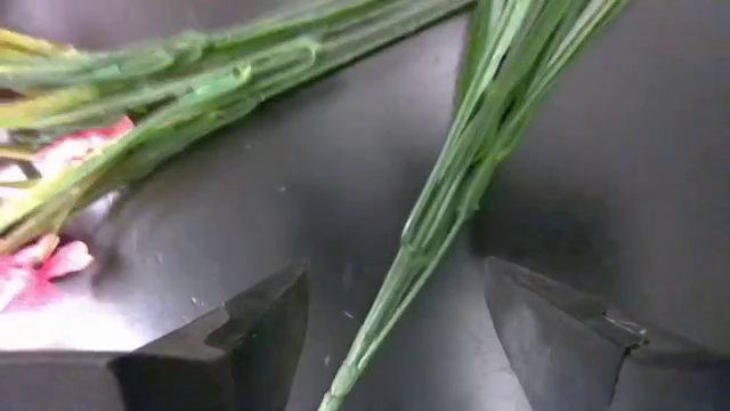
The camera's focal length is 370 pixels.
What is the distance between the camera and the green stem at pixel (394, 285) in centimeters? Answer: 12.7 cm.
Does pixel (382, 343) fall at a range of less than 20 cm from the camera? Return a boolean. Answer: True
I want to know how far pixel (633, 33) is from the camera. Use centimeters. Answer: 10.7 cm.
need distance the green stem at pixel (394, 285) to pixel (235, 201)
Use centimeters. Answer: 6.3 cm.
